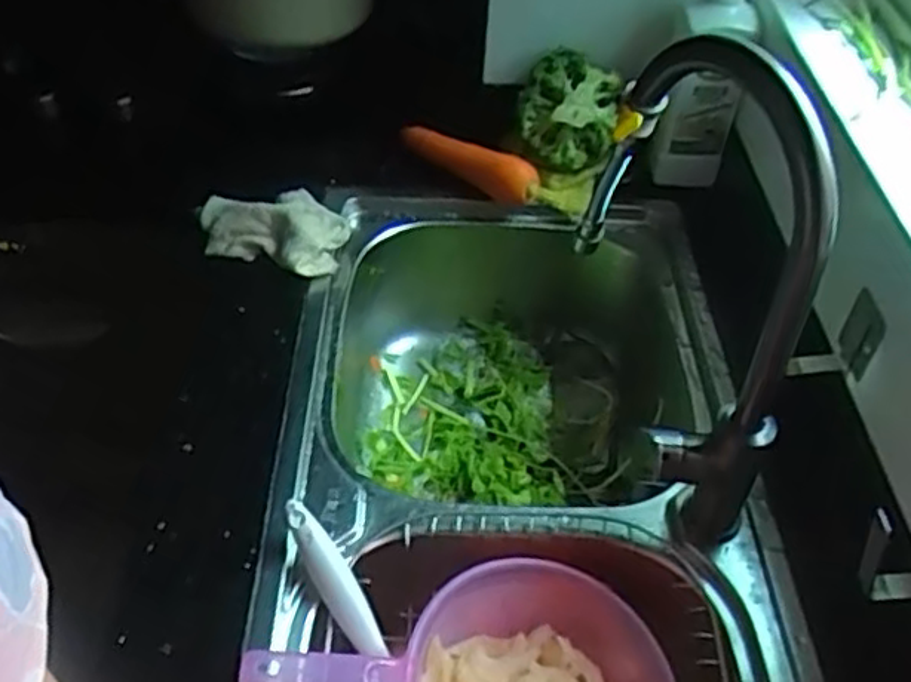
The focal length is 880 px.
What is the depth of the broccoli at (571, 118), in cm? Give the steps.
Edge pixels: (569, 48), (569, 174)
Physical size ≈ 14.8 cm
Size in pixels = 174 − 48 = 126 px
Distance = focal length × physical size / size in pixels = 880 × 14.8 / 126 = 103.4 cm
